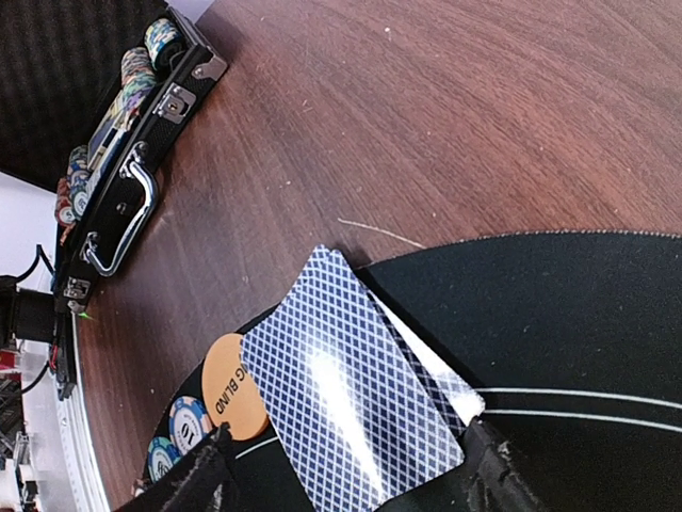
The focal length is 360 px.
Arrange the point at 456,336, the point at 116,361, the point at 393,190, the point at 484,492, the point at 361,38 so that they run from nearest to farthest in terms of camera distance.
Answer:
the point at 484,492
the point at 456,336
the point at 393,190
the point at 361,38
the point at 116,361

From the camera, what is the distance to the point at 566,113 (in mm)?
100

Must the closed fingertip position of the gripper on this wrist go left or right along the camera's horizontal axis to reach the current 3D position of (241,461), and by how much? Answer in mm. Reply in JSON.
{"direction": "left", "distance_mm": 50}

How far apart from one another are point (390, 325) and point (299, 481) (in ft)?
0.246

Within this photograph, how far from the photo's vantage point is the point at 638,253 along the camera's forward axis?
78mm

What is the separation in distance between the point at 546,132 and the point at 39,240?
0.690 meters

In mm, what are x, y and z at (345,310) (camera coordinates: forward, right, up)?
(125, 0, -20)

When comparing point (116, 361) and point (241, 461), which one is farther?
point (116, 361)

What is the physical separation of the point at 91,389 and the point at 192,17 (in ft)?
1.332

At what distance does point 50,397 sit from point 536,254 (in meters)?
0.576

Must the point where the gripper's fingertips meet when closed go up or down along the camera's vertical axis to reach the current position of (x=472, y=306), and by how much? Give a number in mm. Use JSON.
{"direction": "up", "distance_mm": 39}

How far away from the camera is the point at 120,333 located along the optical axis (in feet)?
0.796

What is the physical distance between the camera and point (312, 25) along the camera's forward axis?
189 mm

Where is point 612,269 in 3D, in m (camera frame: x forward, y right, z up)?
(0.082, 0.074, -0.004)

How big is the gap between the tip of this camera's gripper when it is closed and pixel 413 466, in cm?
2.3

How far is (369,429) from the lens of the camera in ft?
0.353

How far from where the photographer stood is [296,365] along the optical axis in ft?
0.426

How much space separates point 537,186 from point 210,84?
0.232 m

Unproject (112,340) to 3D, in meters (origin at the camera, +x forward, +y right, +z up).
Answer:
(0.252, -0.195, -0.072)

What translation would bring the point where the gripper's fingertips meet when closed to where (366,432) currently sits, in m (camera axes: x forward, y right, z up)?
(0.016, 0.005, -0.003)

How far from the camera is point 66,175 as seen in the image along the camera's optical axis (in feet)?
1.214

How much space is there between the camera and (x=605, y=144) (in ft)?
0.297

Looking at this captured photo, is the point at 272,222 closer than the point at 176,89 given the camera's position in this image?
Yes

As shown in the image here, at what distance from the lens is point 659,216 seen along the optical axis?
78 millimetres

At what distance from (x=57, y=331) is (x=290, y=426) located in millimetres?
379

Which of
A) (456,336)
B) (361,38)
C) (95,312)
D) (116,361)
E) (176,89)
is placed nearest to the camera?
(456,336)

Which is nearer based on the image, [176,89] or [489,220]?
[489,220]
